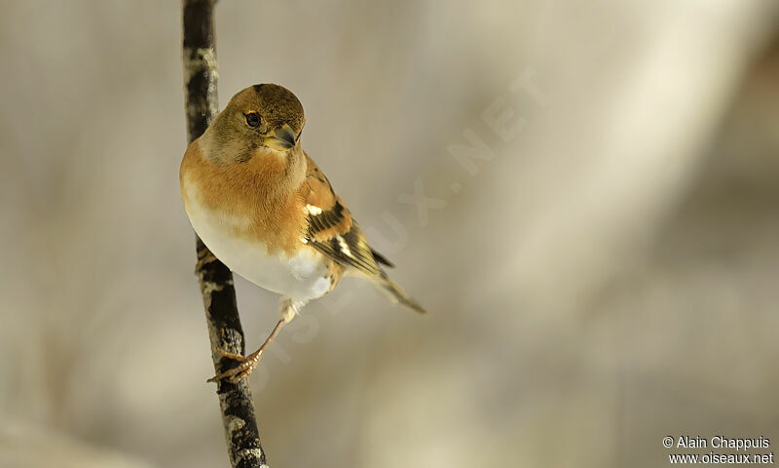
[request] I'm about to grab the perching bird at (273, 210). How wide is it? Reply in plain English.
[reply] 5.4 centimeters
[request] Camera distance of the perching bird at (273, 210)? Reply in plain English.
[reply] Depth: 45.4 centimeters.
